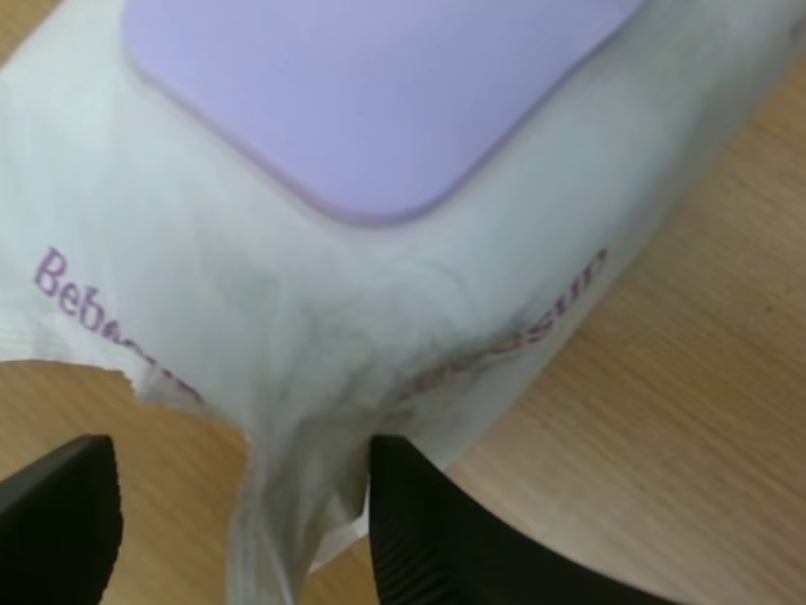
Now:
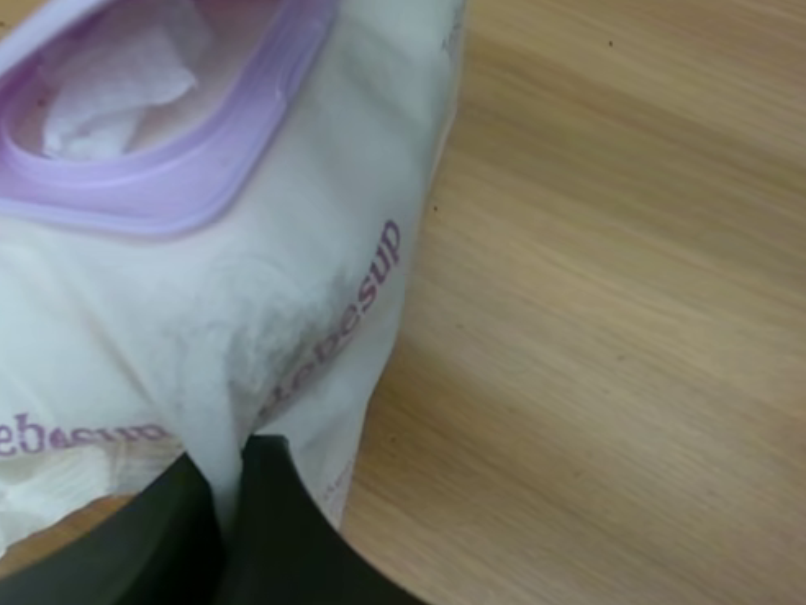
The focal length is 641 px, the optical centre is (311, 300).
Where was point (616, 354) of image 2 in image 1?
out of view
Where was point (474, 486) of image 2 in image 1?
[645, 306]
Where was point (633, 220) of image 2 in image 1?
out of view
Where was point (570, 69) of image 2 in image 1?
out of view
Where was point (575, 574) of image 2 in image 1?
[749, 409]
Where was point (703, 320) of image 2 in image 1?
out of view
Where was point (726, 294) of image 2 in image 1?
out of view
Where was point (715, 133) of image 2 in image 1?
out of view
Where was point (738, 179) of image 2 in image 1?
out of view
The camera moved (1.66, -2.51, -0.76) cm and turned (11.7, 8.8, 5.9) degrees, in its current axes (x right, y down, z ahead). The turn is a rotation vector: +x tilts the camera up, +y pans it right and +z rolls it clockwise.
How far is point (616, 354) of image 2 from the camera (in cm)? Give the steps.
Match in image 1: out of view, so can't triangulate
Estimated depth ≈ 20.6 cm
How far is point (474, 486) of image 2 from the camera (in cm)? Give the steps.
Match in image 1: (645, 306)
Lens distortion: small
With the camera's turn undone = (645, 306) rotated by (-11.7, -8.8, -5.9) degrees = (538, 406)
Shift in y = 406 - 486 = -80 px
Pixels from centre = 406 - 300 = 106 px
Depth = (focal length * move down - pixels from centre * move ahead) / shift = (641 * (-2.51) - 106 * (-0.76)) / (-80) = (-1608.91 - (-80.56)) / (-80) = -1528.35 / (-80) = 19.1 cm
